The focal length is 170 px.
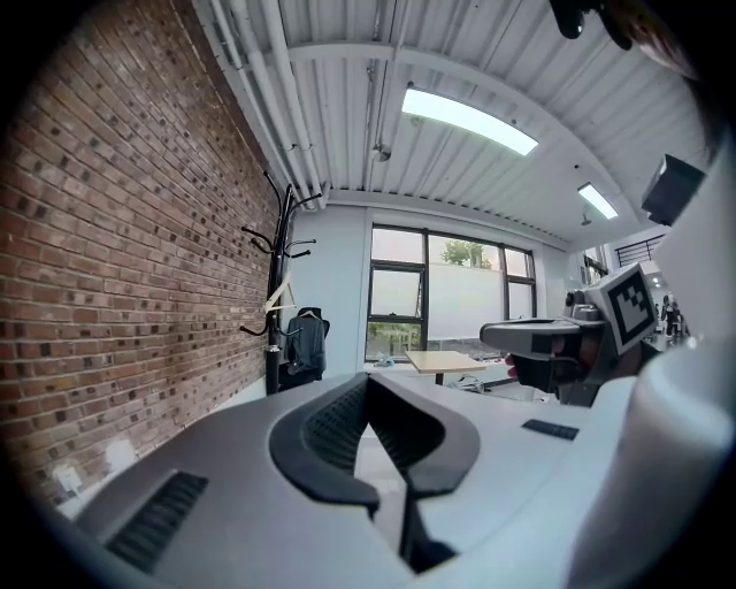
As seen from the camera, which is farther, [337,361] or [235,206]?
[337,361]

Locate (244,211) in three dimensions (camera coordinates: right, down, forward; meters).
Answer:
(-1.018, -0.681, 1.175)

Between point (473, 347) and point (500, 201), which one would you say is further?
point (473, 347)

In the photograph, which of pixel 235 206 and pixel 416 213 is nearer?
pixel 235 206

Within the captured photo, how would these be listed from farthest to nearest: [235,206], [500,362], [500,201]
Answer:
[500,362], [500,201], [235,206]

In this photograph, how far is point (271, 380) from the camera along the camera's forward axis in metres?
0.589

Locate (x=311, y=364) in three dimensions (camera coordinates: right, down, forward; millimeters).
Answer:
(-663, 826, 1888)

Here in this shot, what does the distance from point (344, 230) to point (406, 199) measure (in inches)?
41.75

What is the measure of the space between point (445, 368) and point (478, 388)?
1.303 metres

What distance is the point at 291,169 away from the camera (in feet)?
5.089

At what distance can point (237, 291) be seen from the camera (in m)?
1.238

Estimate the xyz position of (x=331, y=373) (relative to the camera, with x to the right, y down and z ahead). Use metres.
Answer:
(-0.494, 1.092, 2.220)

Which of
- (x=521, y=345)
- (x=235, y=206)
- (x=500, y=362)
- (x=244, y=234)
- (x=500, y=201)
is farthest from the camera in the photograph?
(x=500, y=362)

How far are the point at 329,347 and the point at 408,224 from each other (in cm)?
228.0

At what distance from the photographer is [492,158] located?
4.748ft

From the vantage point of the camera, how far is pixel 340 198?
2338 millimetres

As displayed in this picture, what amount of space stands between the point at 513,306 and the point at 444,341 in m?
1.703

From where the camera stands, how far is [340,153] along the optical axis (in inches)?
66.81

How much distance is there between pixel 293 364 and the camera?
6.221ft

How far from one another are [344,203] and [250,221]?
4.769 feet

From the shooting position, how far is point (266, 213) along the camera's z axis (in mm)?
1518

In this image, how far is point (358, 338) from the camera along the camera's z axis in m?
2.294

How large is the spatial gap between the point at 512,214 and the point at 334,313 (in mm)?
3466
